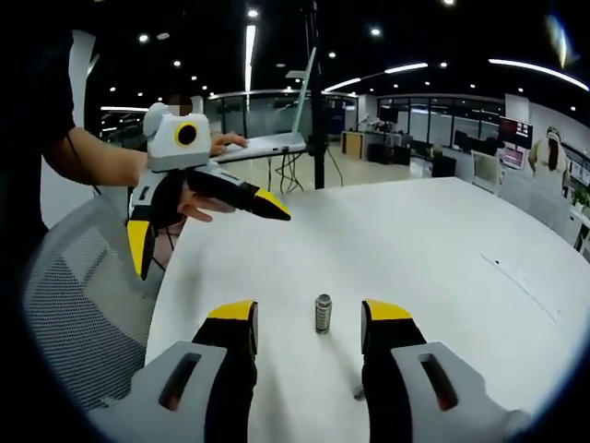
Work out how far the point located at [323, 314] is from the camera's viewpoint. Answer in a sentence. I'd say 17.5 cm.
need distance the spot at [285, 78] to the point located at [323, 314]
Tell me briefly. roughly 626.5 cm
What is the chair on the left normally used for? It is normally used for sitting on, for example while working at a desk.
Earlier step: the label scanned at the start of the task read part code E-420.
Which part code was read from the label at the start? E-420
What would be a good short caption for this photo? Robot gripper at an office table
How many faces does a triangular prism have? Five faces
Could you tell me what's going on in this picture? A gripper with yellow-tipped jaws is poised over a white table with a small metallic cylinder on it, while a person at the left holds another gripper-like device in an office.
